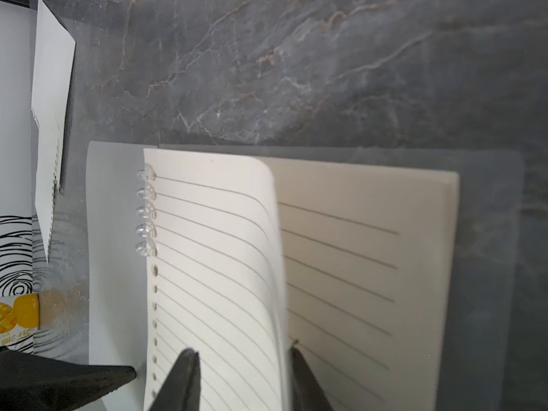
How far is the lined page seen at (215,269) laterally from where the fingertips are, in millimeters? A rough figure will do.

left 11 millimeters

How far is the lined page seen at (215,269) from where the picture was taken, in millimeters? A rough figure will do.

139 millimeters

